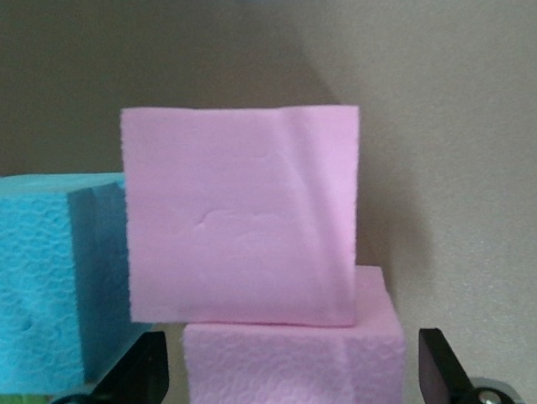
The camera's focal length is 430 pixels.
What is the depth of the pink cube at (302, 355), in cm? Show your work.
True span ~ 5.8 cm
Edge pixels: (185, 355), (404, 355)
Apparent span = 404 - 185 = 219 px
Distance = focal length * true span / apparent span = 430 * 5.8 / 219 = 11.4 cm
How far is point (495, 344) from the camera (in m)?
0.17
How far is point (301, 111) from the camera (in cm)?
10.8
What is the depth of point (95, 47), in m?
0.17
